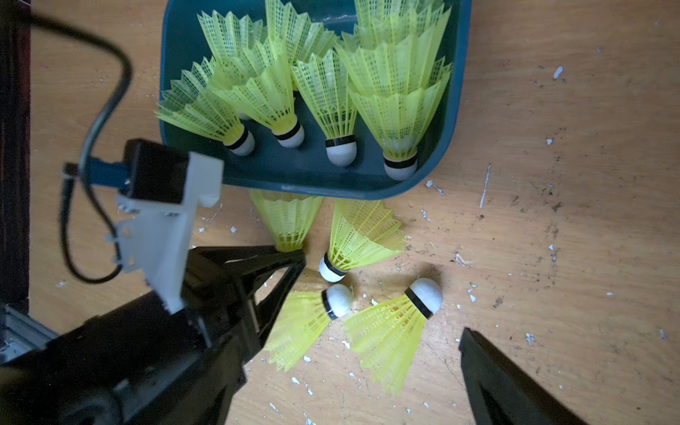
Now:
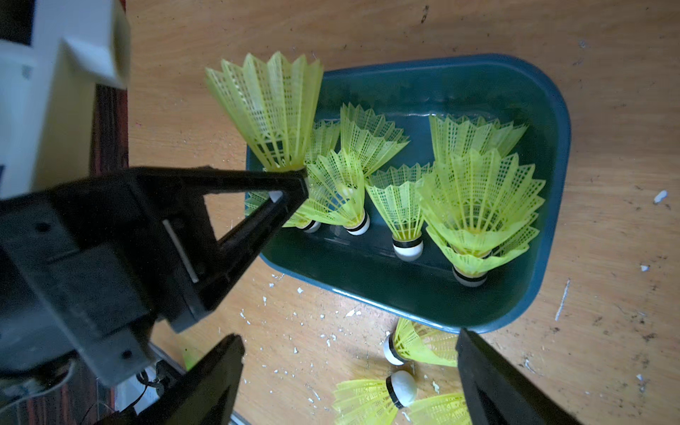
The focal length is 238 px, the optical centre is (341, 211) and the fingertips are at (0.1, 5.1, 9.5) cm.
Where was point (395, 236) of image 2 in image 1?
[325, 134]
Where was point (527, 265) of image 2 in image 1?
[440, 116]
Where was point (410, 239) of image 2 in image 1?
[341, 135]
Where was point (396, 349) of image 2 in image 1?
[334, 263]
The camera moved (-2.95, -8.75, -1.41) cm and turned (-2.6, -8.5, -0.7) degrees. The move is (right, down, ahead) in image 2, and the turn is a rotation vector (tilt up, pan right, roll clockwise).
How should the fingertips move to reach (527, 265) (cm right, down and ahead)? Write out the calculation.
Match in image 1: (440, 116)
Lens distortion: small
Corrected for the turn = (440, 116) rotated by (2.6, 8.5, 0.7) degrees = (489, 97)
Disparity in y = 97 − 265 = -168 px
Pixels from centre = 97 − 211 = -114 px
Depth = (focal length × move down − pixels from centre × move ahead) ÷ disparity = (238 × (-8.75) − (-114) × (-1.41)) ÷ (-168) = (-2082.5 − 160.74) ÷ (-168) = -2243.24 ÷ (-168) = 13.4 cm
Right of the camera = (x − centre x) × depth ÷ focal length = (527 − 341) × 13.4 ÷ 238 = 10.5 cm
Down from the camera = (y − centre y) × depth ÷ focal length = (265 − 211) × 13.4 ÷ 238 = 3.0 cm
Offset = (right, down, depth) − fingertips = (10.5, 3.0, 13.4) − (0.1, 5.1, 9.5) = (10.4, -2.1, 3.9) cm
Would closing now pinch that exact spot? no
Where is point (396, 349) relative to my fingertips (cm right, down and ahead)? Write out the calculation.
Match in image 1: (334, 263)
Lens distortion: small
Corrected for the turn = (334, 263) rotated by (2.6, 8.5, 0.7) degrees = (369, 252)
Disparity in y = 252 − 349 = -97 px
Pixels from centre = 252 − 211 = 41 px
Depth = (focal length × move down − pixels from centre × move ahead) ÷ disparity = (238 × (-8.75) − 41 × (-1.41)) ÷ (-97) = (-2082.5 − (-57.81)) ÷ (-97) = -2024.69 ÷ (-97) = 20.9 cm
Right of the camera ≈ 4.8 cm
Down from the camera ≈ 11.4 cm
Offset = (right, down, depth) − fingertips = (4.8, 11.4, 20.9) − (0.1, 5.1, 9.5) = (4.7, 6.3, 11.4) cm
Would closing now pinch that exact spot? no
